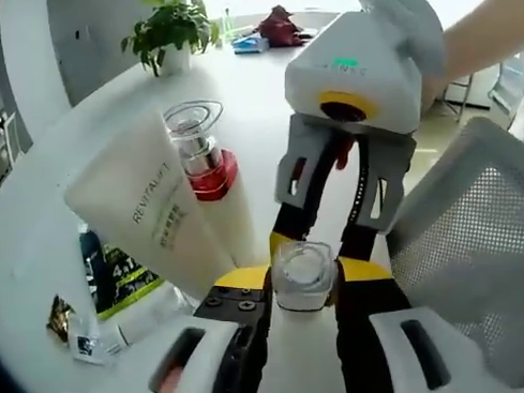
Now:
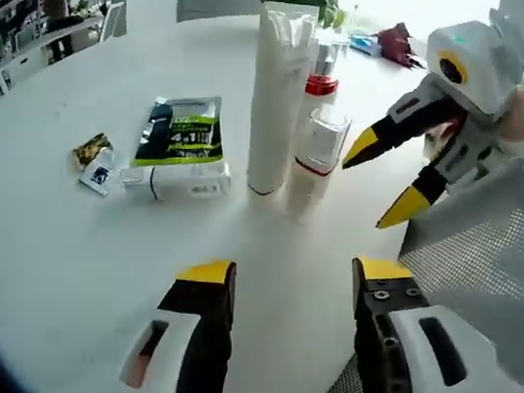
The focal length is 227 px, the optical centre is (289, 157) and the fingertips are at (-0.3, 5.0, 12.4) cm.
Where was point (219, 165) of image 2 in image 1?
[170, 291]
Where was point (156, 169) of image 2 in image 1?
[122, 324]
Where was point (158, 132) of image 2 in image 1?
[99, 271]
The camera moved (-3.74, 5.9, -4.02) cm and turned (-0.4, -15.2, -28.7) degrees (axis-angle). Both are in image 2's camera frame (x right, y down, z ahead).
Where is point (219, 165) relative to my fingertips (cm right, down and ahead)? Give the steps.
In image 1: (170, 291)
Lens distortion: too large to triangulate
Estimated depth ≈ 22.7 cm
Right of the camera ≈ -7.3 cm
Down from the camera ≈ 0.8 cm
Offset = (right, down, depth) − fingertips = (-7.3, 0.8, 22.7) − (-0.3, 5.0, 12.4) = (-7.0, -4.2, 10.3) cm
Would closing now pinch that exact spot? no
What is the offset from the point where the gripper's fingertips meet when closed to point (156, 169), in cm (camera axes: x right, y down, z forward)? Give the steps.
In image 1: (122, 324)
Lens distortion: too large to triangulate
Estimated depth ≈ 20.5 cm
Right of the camera ≈ -13.7 cm
Down from the camera ≈ 1.2 cm
Offset = (right, down, depth) − fingertips = (-13.7, 1.2, 20.5) − (-0.3, 5.0, 12.4) = (-13.4, -3.8, 8.1) cm
Would closing now pinch that exact spot? no
